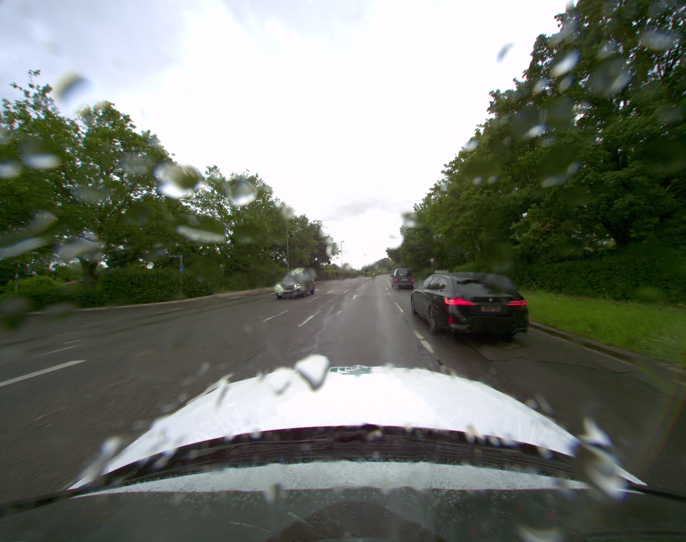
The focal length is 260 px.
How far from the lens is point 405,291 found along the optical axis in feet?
64.5

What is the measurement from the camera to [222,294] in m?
21.0

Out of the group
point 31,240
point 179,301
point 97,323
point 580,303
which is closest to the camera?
point 580,303

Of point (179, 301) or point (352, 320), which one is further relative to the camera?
point (179, 301)

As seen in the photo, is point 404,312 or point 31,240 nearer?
point 404,312

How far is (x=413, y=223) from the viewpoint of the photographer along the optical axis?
126ft

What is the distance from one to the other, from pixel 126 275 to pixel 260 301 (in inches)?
441

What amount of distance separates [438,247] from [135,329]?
32.6 meters

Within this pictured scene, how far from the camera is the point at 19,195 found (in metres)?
13.2

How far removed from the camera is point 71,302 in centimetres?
1769

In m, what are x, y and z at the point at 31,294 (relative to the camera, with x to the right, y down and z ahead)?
(-21.07, 1.65, 17.07)

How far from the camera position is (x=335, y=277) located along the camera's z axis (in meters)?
65.4

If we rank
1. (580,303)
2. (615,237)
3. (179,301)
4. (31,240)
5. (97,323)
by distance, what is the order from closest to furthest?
(580,303), (97,323), (615,237), (179,301), (31,240)

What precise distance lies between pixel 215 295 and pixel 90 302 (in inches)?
306

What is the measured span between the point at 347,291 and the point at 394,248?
5176cm

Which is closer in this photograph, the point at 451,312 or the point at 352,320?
the point at 451,312

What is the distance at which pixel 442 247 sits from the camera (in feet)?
115

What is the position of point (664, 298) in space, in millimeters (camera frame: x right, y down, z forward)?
(10323, 917, 8362)

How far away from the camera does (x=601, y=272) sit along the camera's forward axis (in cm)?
1032

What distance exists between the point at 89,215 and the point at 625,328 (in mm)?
24503

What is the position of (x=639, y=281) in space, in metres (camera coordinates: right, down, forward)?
(10.27, 0.44, 9.05)

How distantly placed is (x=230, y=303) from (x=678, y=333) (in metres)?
16.0

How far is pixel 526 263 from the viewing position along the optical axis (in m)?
17.3
